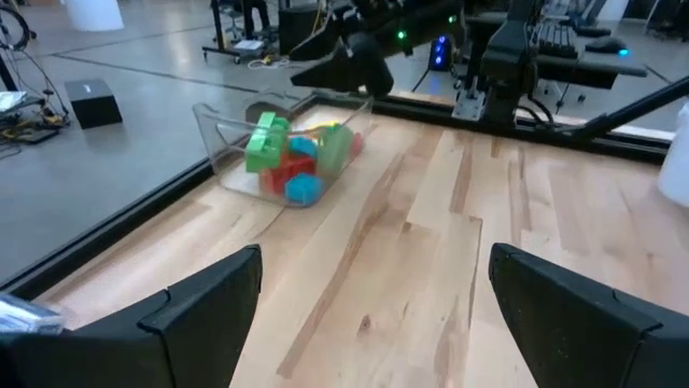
[request] Determine whether the bricks seen at (286, 164) is within 20 inches of the end-effector fingertips.
[reply] Yes.
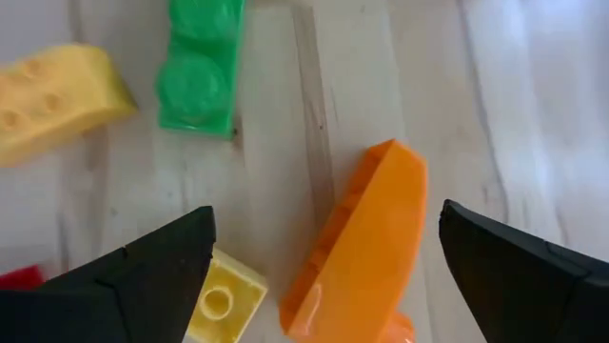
[request] Determine whether the small yellow brick seen at (221, 302) is within 1 inch of the end-effector fingertips.
[reply] No.
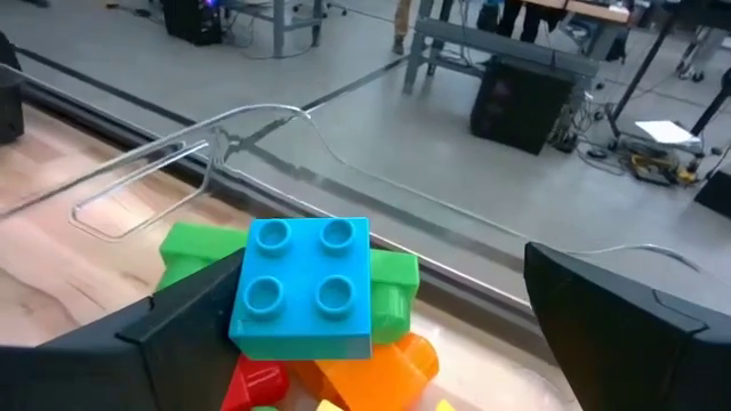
[request] Determine whether the blue four-stud brick seen at (303, 287) is within 3 inches of the end-effector fingertips.
[reply] Yes.
